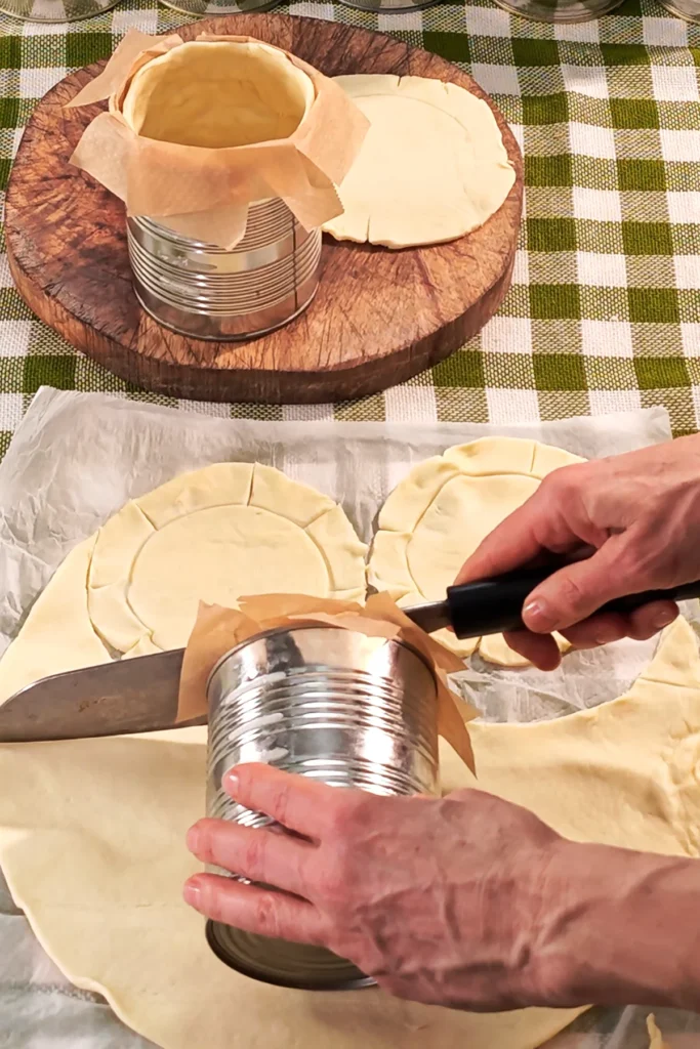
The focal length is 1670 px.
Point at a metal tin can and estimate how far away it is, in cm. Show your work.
Position in the image: (317, 739)
Endpoints: (266, 980), (342, 631)
Span in the image = √((342 − 266)² + (980 − 631)²) = 357 px
Physical span ≈ 14.2 cm
Depth = focal length × physical span / span in the image = 1670 × 14.2 / 357 = 66.4 cm
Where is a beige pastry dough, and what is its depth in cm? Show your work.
Position in the image: (454, 521)
Endpoints: (404, 605), (509, 437)
Span in the image = √((509 − 404)² + (605 − 437)²) = 198 px
Physical span ≈ 10.1 cm
Depth = focal length × physical span / span in the image = 1670 × 10.1 / 198 = 85.2 cm
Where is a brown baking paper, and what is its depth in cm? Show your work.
Position in the image: (217, 172)
Endpoints: (81, 138), (350, 168)
Span in the image = √((350 − 81)² + (168 − 138)²) = 271 px
Physical span ≈ 12.7 cm
Depth = focal length × physical span / span in the image = 1670 × 12.7 / 271 = 78.3 cm
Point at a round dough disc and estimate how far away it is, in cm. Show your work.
Position in the image: (215, 553)
Endpoints: (89, 584), (347, 519)
Span in the image = √((347 − 89)² + (584 − 519)²) = 266 px
Physical span ≈ 13.2 cm
Depth = focal length × physical span / span in the image = 1670 × 13.2 / 266 = 82.9 cm
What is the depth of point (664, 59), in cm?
108.3
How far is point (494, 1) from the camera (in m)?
1.093
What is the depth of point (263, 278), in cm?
84.4
